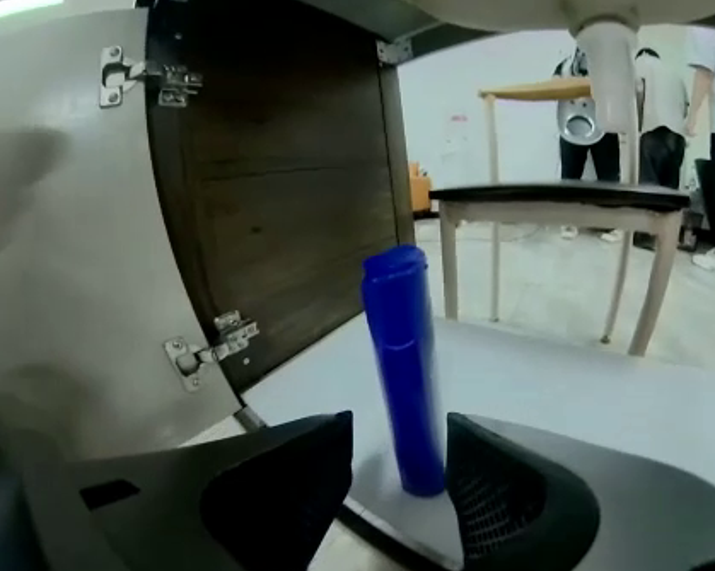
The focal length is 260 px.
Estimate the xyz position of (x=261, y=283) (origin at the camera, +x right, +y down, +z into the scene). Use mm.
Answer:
(-115, -2, 310)

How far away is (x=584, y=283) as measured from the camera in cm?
71.7

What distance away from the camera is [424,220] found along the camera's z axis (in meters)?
2.721

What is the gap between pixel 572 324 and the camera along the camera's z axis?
53.5 centimetres

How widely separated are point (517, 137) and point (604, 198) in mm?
2467

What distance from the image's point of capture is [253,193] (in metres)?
0.292

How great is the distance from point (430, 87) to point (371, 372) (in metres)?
3.159

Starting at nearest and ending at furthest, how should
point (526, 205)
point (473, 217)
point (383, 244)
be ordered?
point (526, 205) → point (473, 217) → point (383, 244)

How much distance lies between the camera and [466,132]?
82.06 inches

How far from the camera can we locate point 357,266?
16.76 inches

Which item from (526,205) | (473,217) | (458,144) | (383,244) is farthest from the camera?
(458,144)

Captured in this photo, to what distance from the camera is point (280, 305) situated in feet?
1.075

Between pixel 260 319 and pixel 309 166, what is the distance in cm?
21.3

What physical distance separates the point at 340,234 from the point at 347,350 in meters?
0.176

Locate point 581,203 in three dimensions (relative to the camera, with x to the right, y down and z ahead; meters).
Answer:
(0.260, -0.101, 0.228)

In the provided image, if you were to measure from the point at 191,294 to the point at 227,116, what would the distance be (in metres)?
0.196

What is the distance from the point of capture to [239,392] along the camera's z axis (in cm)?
29.0

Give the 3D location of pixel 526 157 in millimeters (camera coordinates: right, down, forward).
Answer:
(1527, -1225, 1931)

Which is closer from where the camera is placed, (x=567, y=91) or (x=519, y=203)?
(x=519, y=203)

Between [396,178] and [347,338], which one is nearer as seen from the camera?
[347,338]

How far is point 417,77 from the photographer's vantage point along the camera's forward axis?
240.7 centimetres

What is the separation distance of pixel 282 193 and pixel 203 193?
96 mm
